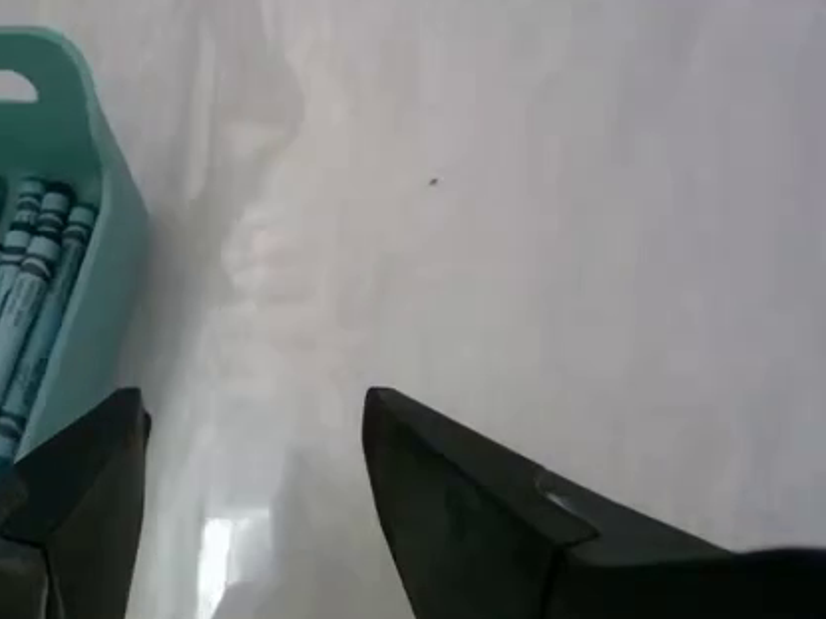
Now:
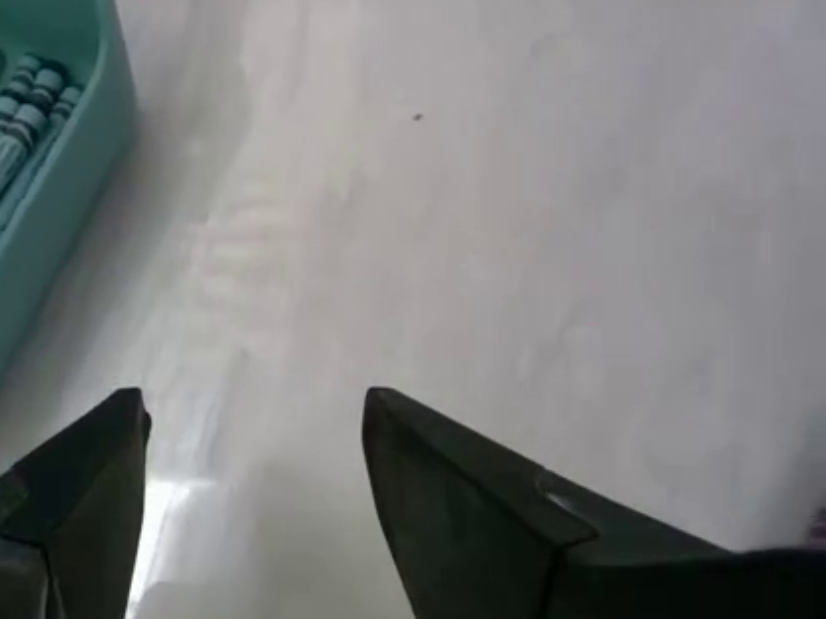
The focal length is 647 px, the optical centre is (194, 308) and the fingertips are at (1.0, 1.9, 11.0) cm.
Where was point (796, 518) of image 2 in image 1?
out of view
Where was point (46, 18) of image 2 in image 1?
[42, 142]
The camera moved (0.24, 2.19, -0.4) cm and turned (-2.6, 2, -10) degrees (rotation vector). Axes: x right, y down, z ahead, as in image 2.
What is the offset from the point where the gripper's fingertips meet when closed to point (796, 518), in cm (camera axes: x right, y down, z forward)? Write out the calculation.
Same point in image 1: out of view, so can't triangulate
Depth: about 12.6 cm
Right of the camera: about 11.9 cm
Down from the camera: about 4.1 cm
Offset = (right, down, depth) - fingertips = (11.9, 4.1, 12.6) - (1.0, 1.9, 11.0) = (10.9, 2.2, 1.6) cm
Between the fingers? no
